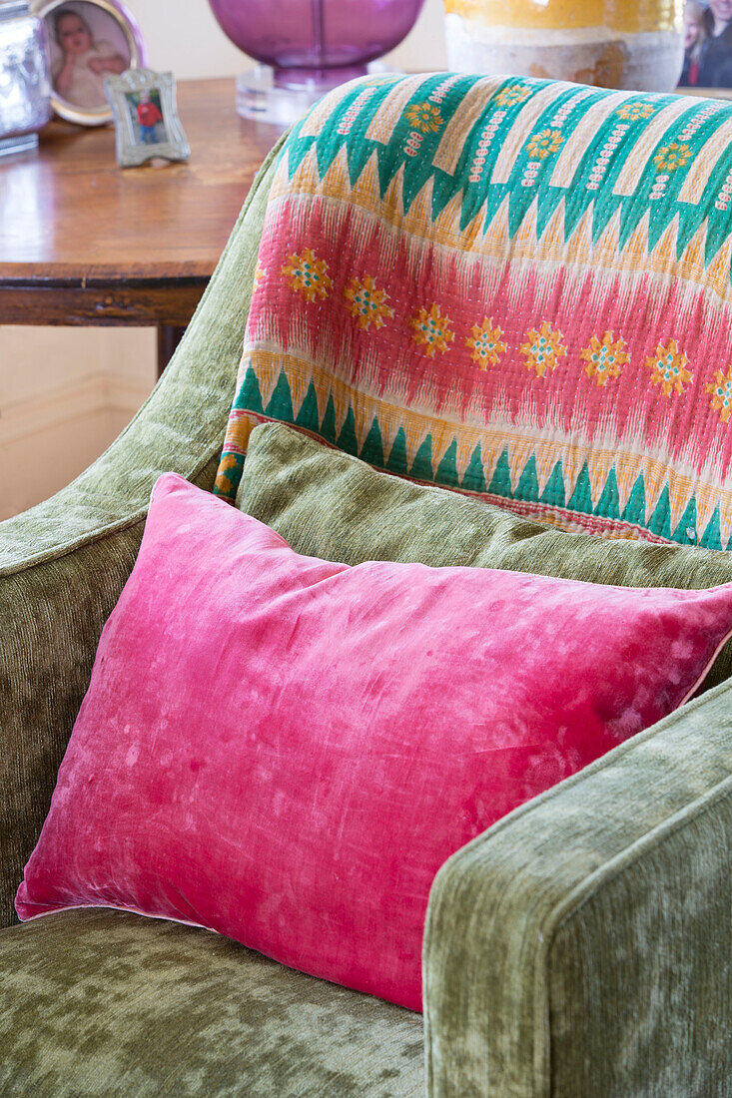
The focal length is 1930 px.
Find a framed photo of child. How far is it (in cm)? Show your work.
Pixel: (145, 118)
Opposite edges: (131, 69), (157, 156)
Apparent size = sqrt((157 - 131)**2 + (156 - 69)**2) = 91 px
Physical size ~ 10.0 cm
Depth = focal length * physical size / apparent size = 1930 * 10.0 / 91 = 212.1 cm
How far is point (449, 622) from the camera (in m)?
1.37
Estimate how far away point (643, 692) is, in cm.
133.0
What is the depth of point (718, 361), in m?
1.52
